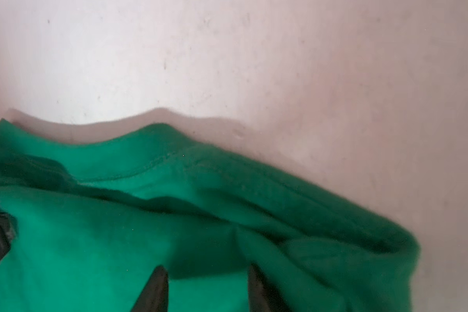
Question: Work out how much the end effector should move sideways and vertically to point at the cloth located at [145, 199]. Reply in plain English.
Answer: Translate 2.7 centimetres left and 0.7 centimetres up.

Question: What is the depth gap between the gripper fingertips and the cloth located at [145, 199], along the approach direction only? Reply in plain English.
Answer: 3.2 centimetres from the fingertips.

